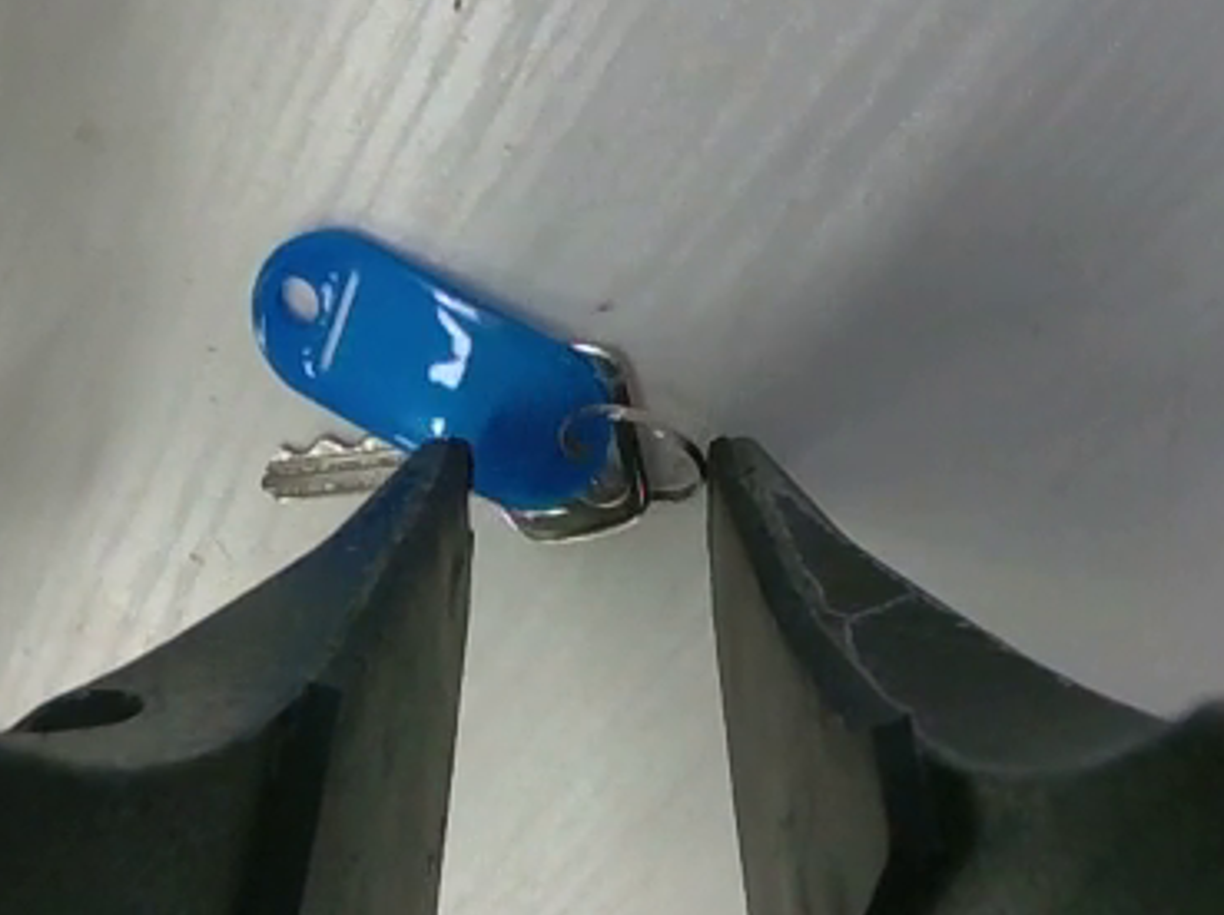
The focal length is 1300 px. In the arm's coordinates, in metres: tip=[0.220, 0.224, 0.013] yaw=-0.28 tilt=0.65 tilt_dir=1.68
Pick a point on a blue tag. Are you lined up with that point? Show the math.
Blue tag: pixel (383, 343)
Where the gripper would land, going straight down: (595, 456)
Offset right in the image ≈ -0.026 m
Offset up in the image ≈ 0.011 m
Image right, in the arm's axes = (cos(yaw), sin(yaw)) = (cos(-0.28), sin(-0.28)) = (0.961, -0.276)
Image up, in the arm's axes = (-sin(yaw), cos(yaw)) = (0.276, 0.961)
Move = offset right * image right + offset up * image up = -0.026 * (0.961, -0.276) + 0.011 * (0.276, 0.961) = (-0.022, 0.018) m
Target = tip + move = (0.220, 0.224) + (-0.022, 0.018) = (0.198, 0.242) m
Length of the move = sqrt((-0.022)^2 + 0.018^2) = 0.028 m
Lined up (within 0.02 m)? 0.028 >= 0.02, so no
